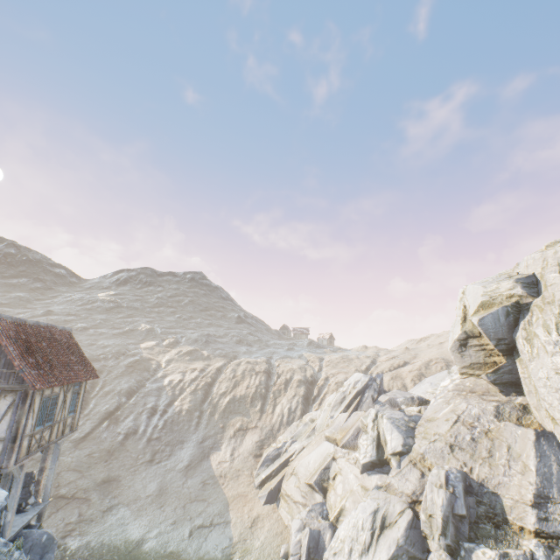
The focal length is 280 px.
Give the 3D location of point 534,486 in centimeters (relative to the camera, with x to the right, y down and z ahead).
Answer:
(1334, 1081, 1470)

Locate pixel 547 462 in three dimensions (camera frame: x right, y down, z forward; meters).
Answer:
(14.48, 9.89, 15.17)

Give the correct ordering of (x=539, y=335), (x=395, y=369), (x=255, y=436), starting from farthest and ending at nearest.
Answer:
(x=395, y=369), (x=255, y=436), (x=539, y=335)

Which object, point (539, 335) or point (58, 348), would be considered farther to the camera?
point (539, 335)

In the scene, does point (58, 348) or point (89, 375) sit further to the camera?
point (89, 375)

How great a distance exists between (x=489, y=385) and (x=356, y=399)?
12.8 meters

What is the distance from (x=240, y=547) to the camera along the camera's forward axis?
21.0 m

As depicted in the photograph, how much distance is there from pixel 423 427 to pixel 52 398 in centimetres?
2502

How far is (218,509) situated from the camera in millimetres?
24906

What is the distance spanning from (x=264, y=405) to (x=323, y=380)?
35.4 ft

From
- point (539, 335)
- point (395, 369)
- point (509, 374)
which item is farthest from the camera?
point (395, 369)

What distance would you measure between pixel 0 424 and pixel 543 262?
32.3 meters

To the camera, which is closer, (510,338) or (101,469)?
(510,338)

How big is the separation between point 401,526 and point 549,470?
28.3 ft

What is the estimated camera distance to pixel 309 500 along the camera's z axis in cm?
2336

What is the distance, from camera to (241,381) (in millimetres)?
47531

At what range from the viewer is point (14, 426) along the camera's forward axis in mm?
11562

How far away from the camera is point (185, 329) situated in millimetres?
79438

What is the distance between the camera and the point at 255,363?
2138 inches

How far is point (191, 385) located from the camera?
4597 centimetres

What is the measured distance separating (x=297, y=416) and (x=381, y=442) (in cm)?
1700

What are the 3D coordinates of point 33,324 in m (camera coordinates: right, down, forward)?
(-13.22, 2.37, 15.02)

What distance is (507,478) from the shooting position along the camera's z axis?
52.3ft
